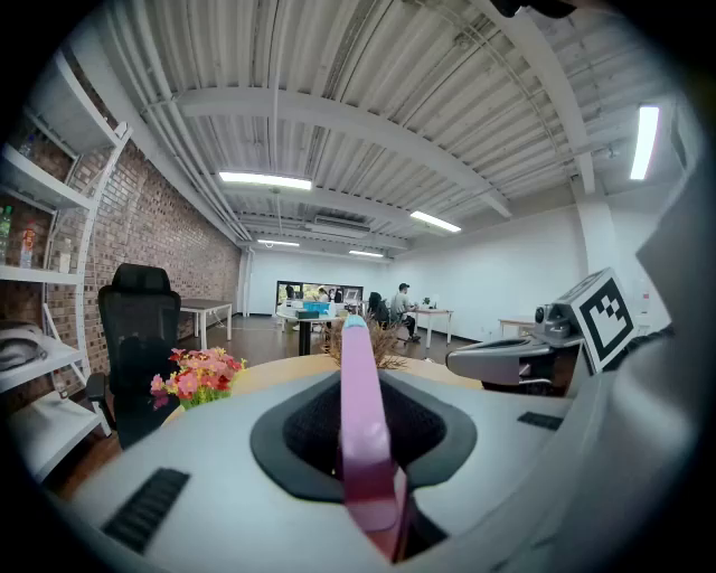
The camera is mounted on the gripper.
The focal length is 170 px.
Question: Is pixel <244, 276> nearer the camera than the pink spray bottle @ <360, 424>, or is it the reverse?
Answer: The pink spray bottle @ <360, 424>

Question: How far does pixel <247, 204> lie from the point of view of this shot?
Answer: Approx. 3.54 meters

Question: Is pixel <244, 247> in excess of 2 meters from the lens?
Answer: Yes

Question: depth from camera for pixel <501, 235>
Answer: Approx. 3.45 meters

